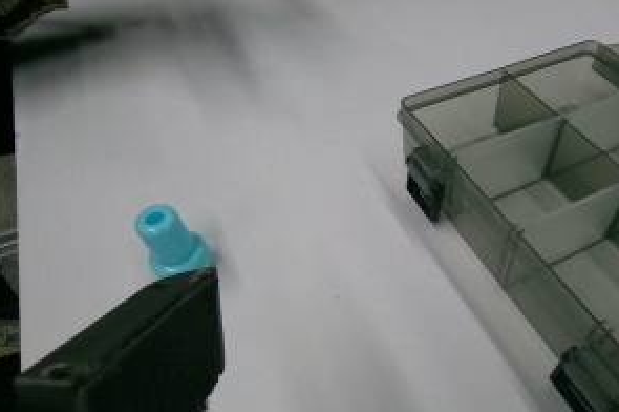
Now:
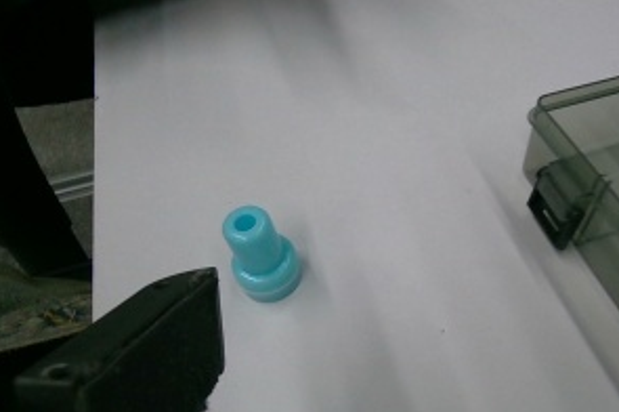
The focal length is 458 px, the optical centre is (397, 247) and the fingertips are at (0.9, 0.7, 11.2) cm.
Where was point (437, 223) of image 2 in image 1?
[332, 212]
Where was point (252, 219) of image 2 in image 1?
[161, 215]
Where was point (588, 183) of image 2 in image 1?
[442, 162]
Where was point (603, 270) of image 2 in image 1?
[469, 234]
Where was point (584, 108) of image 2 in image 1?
[443, 106]
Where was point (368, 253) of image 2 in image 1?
[273, 241]
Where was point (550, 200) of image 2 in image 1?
[418, 181]
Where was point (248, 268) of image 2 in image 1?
[163, 260]
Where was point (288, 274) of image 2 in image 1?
[200, 263]
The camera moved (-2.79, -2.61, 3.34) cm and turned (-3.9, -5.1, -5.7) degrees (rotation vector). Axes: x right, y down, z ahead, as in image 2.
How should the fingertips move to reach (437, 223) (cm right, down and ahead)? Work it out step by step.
Match in image 1: (332, 212)
Lens distortion: small
With the camera's turn undone = (332, 212) rotated by (3.9, 5.1, 5.7) degrees = (378, 177)
Disparity in x = 378 − 437 = -59 px
Pixels from centre = 378 − 397 = -19 px
Depth = (focal length × move right − pixels from centre × move ahead) ÷ disparity = (458 × (-2.79) − (-19) × 3.34) ÷ (-59) = (-1277.82 − (-63.46)) ÷ (-59) = -1214.36 ÷ (-59) = 20.6 cm
Right of the camera = (x − centre x) × depth ÷ focal length = (437 − 397) × 20.6 ÷ 458 = 1.8 cm
Down from the camera = (y − centre y) × depth ÷ focal length = (223 − 247) × 20.6 ÷ 458 = -1.1 cm
Offset = (right, down, depth) − fingertips = (1.8, -1.1, 20.6) − (0.9, 0.7, 11.2) = (0.9, -1.8, 9.4) cm
Would closing now pinch that exact spot? no
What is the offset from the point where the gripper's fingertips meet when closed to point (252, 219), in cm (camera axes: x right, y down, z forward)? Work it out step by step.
Match in image 1: (161, 215)
Lens distortion: small
With the camera's turn undone = (161, 215) rotated by (3.9, 5.1, 5.7) degrees = (214, 165)
Disparity in y = 165 − 219 = -54 px
Pixels from centre = 165 − 247 = -82 px
Depth = (focal length × move down − pixels from centre × move ahead) ÷ disparity = (458 × (-2.61) − (-82) × 3.34) ÷ (-54) = (-1195.38 − (-273.88)) ÷ (-54) = -921.5 ÷ (-54) = 17.1 cm
Right of the camera = (x − centre x) × depth ÷ focal length = (252 − 397) × 17.1 ÷ 458 = -5.4 cm
Down from the camera = (y − centre y) × depth ÷ focal length = (219 − 247) × 17.1 ÷ 458 = -1.0 cm
Offset = (right, down, depth) − fingertips = (-5.4, -1.0, 17.1) − (0.9, 0.7, 11.2) = (-6.3, -1.7, 5.9) cm
Would closing now pinch that exact spot? no
